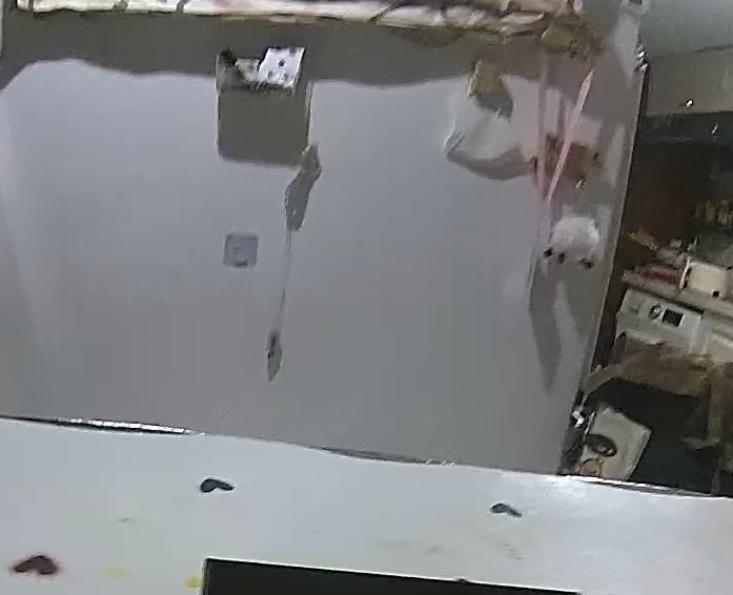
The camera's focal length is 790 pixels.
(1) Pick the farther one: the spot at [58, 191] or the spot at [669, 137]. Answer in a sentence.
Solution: The spot at [669, 137] is farther.
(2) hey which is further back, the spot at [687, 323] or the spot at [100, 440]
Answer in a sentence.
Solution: The spot at [687, 323] lies farther out.
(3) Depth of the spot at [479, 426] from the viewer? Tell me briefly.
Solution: 4.7 feet or so.
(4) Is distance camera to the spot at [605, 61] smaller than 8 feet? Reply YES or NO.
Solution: YES.
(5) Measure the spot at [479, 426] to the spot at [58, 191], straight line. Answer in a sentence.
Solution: The distance is about 2.9 feet.
